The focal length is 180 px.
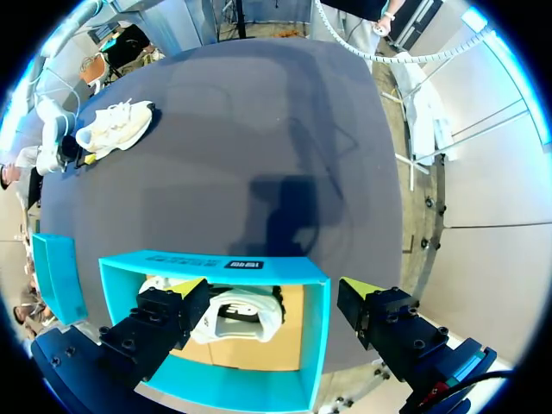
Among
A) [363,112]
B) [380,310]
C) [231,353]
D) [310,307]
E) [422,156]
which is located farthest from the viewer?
[422,156]

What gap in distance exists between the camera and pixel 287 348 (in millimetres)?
319

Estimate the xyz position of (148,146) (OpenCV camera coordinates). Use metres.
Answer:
(-0.314, -0.162, 0.355)

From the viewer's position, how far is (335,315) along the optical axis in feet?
1.086

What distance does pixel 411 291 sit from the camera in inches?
42.38

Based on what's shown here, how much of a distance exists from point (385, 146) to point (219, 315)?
50.9 centimetres

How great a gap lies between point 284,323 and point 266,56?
0.669 meters

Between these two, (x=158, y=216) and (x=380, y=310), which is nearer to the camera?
(x=380, y=310)

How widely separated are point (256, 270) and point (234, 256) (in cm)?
10.4

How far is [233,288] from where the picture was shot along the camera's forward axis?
0.276m

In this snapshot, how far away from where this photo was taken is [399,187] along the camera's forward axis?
355 mm

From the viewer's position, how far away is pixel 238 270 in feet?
0.770

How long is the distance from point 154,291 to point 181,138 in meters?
0.384

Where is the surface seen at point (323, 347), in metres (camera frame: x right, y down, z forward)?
(0.066, 0.186, 0.192)

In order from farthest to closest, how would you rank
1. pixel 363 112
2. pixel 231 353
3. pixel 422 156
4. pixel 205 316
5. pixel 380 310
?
pixel 422 156
pixel 363 112
pixel 231 353
pixel 205 316
pixel 380 310

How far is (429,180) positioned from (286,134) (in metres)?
1.566

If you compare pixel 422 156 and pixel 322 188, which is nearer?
pixel 322 188

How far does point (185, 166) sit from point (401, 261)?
0.533 m

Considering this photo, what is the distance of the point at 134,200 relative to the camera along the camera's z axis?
345 millimetres

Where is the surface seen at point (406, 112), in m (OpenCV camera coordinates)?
(1.167, -0.871, 1.122)

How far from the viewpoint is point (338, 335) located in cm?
32.6

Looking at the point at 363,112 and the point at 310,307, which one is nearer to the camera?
the point at 310,307

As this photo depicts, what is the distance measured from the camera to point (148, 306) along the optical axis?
6.3 cm
